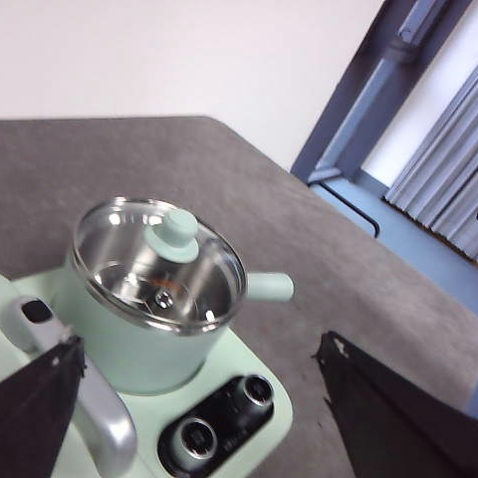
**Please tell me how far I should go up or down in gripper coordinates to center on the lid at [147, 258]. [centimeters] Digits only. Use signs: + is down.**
7.7

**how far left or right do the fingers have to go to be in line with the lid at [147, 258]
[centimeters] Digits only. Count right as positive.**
-4.7

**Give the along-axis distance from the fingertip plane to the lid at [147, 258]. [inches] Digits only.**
9.7

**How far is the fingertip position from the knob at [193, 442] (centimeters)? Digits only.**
25.9

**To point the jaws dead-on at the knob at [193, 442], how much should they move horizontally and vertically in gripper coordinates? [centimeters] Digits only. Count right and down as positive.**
-0.8, 19.8

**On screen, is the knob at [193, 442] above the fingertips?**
no

